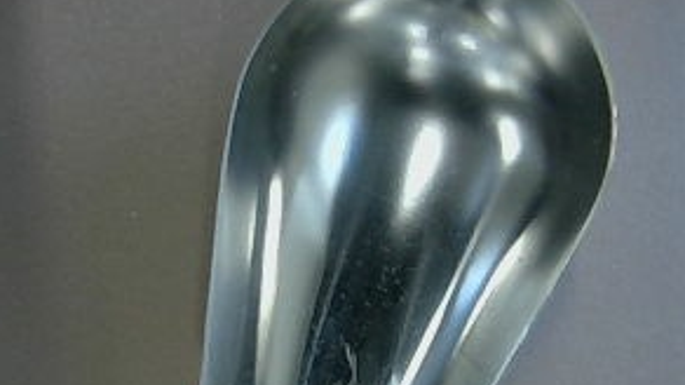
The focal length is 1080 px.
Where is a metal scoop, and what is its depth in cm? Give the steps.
Position in the image: (423, 120)
Opposite edges: (249, 63), (599, 188)
Apparent size = sqrt((599 - 249)**2 + (188 - 63)**2) = 372 px
Physical size ~ 9.5 cm
Depth = focal length * physical size / apparent size = 1080 * 9.5 / 372 = 27.6 cm
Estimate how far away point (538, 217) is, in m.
0.283
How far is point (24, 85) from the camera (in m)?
0.318
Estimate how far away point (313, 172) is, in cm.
28.9
